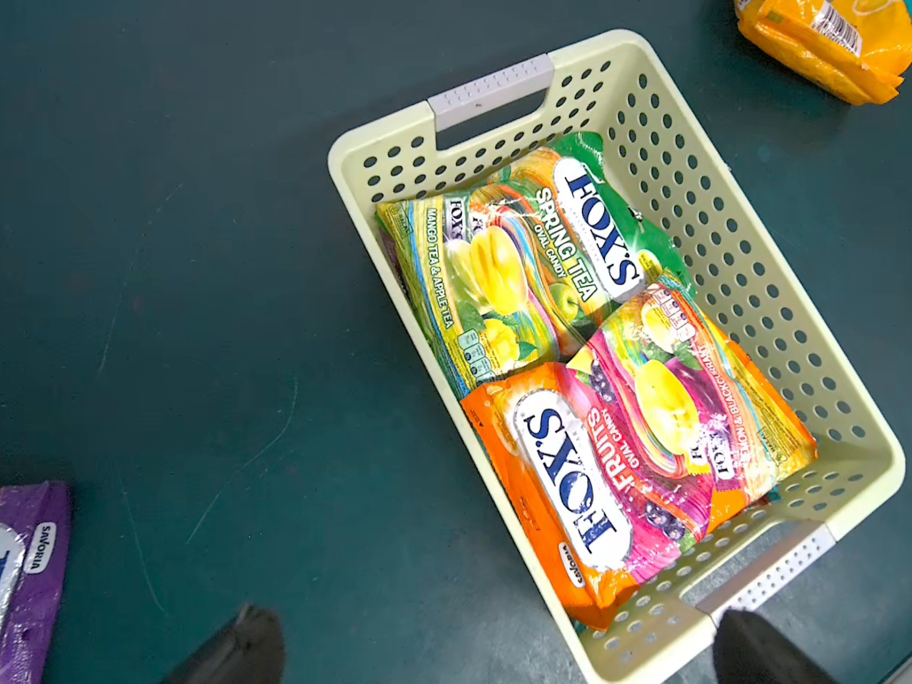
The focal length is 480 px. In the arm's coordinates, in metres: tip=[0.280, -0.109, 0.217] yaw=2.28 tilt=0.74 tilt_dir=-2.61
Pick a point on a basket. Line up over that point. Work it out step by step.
Basket: pixel (613, 92)
Spot straight below the gripper: (446, 544)
Offset right in the image ≈ 0.103 m
Offset up in the image ≈ 0.272 m
Image right, in the arm's axes = (cos(yaw), sin(yaw)) = (cos(2.28), sin(2.28)) = (-0.651, 0.759)
Image up, in the arm's axes = (-sin(yaw), cos(yaw)) = (-0.759, -0.651)
Move = offset right · image right + offset up · image up = 0.103 · (-0.651, 0.759) + 0.272 · (-0.759, -0.651) = (-0.274, -0.099) m
Target = tip + move = (0.280, -0.109) + (-0.274, -0.099) = (0.006, -0.208) m
Distance to move = √((-0.274)² + (-0.099)²) = 0.291 m
Already lined up (within 0.02 m)? 0.291 ≥ 0.02, so no
